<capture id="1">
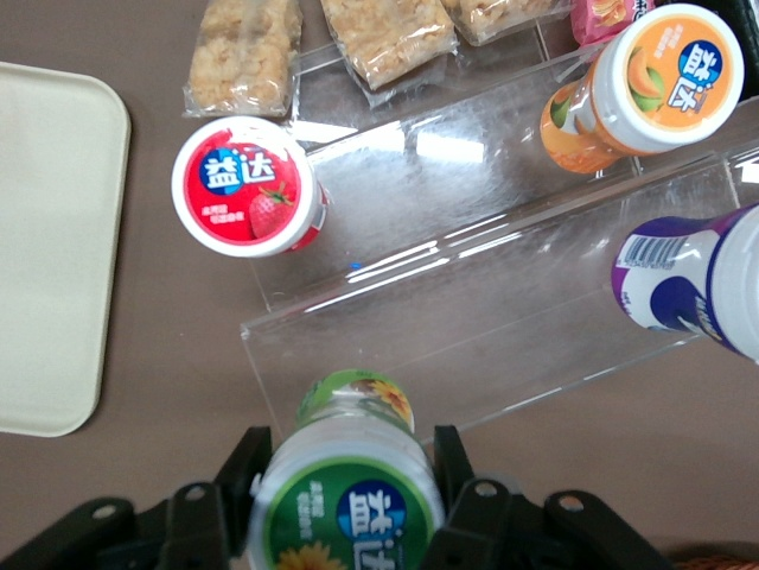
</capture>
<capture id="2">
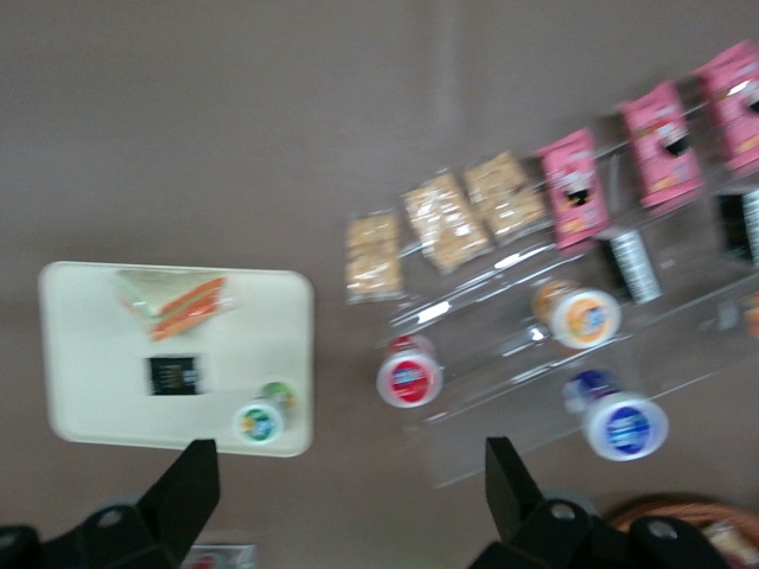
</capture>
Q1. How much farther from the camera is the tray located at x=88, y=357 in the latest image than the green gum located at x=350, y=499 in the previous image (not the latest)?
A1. 0.537 meters

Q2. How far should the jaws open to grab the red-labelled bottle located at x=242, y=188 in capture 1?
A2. 0.055 meters

